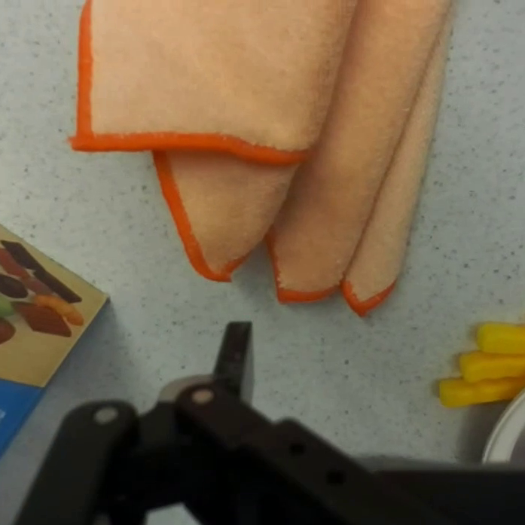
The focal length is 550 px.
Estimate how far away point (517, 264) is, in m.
0.26
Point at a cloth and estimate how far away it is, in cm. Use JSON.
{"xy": [214, 68], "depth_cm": 18.7}
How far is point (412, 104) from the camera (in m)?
0.21
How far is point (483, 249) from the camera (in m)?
0.25
